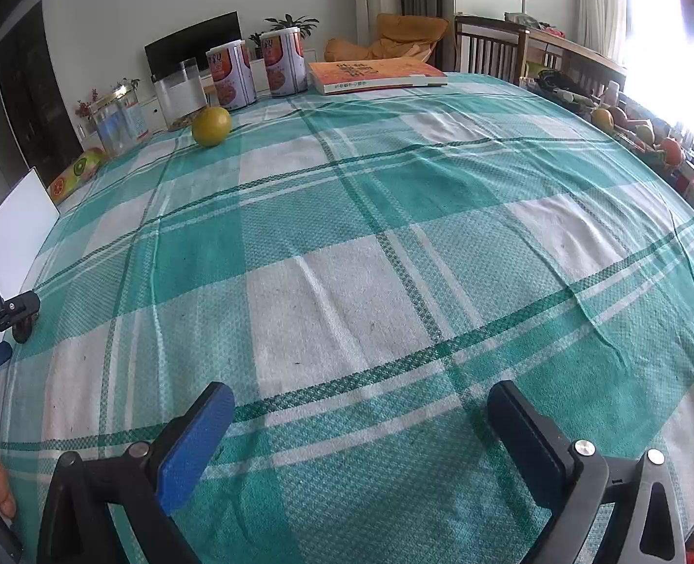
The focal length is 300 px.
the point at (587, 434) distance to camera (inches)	3.2
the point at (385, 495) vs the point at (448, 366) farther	point at (448, 366)
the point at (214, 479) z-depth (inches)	3.6
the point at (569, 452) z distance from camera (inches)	2.2
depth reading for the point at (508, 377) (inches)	4.2
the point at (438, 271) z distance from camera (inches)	5.9
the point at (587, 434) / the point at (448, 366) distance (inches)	2.8
